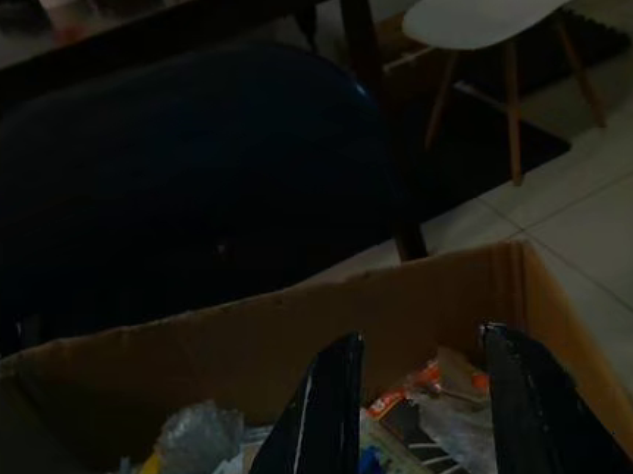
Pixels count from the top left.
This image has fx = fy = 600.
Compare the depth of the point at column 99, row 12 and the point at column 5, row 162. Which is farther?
The point at column 99, row 12
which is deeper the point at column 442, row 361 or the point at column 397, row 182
The point at column 397, row 182
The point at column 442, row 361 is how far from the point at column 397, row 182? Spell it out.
Eighteen centimetres
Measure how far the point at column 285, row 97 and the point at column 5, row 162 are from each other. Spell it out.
Twenty-six centimetres
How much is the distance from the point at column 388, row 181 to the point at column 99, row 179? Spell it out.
Twenty-six centimetres
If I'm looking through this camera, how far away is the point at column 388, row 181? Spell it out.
Fifty-four centimetres
